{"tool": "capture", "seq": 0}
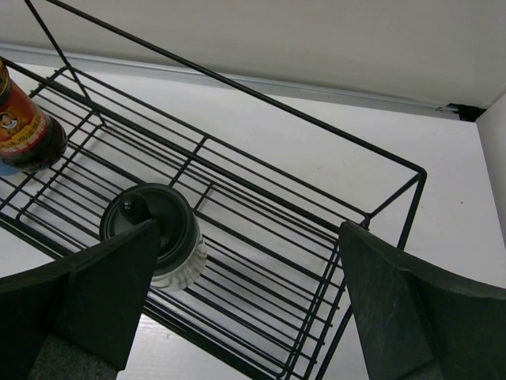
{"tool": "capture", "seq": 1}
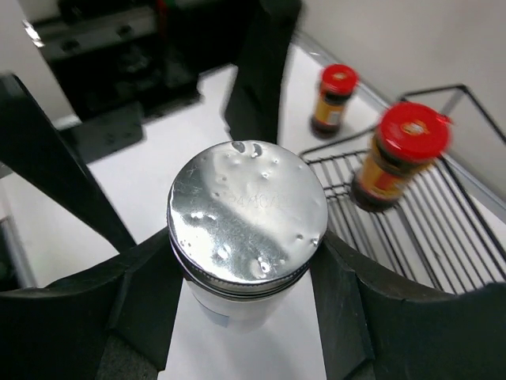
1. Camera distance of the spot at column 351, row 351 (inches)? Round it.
3 in
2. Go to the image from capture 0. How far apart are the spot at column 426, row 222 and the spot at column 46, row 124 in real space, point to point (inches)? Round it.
21 in
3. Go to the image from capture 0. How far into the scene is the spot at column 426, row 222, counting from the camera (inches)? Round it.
19 in
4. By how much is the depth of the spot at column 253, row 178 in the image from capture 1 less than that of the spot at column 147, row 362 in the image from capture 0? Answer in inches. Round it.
11 in
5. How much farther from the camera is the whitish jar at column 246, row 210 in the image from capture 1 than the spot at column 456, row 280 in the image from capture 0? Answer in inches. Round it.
1 in
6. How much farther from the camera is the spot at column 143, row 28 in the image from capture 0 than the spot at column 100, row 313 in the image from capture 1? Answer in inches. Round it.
18 in
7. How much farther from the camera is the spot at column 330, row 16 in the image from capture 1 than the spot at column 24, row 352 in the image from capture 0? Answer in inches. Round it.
24 in
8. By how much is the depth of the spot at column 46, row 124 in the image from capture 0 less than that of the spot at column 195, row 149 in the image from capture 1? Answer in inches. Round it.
12 in
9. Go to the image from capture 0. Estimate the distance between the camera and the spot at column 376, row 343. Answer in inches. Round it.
4 in
